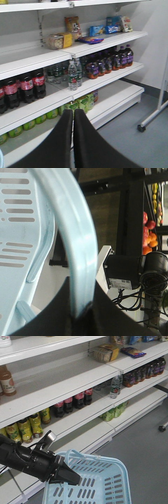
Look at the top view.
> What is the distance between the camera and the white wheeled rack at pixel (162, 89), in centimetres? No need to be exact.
About 153 centimetres.
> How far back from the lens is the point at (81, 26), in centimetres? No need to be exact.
About 151 centimetres.
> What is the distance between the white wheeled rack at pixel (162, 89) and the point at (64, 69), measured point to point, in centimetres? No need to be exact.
About 85 centimetres.
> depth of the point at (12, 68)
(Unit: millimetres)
About 854 millimetres.
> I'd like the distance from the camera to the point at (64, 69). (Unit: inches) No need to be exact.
About 53 inches.
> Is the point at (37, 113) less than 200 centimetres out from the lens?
Yes.
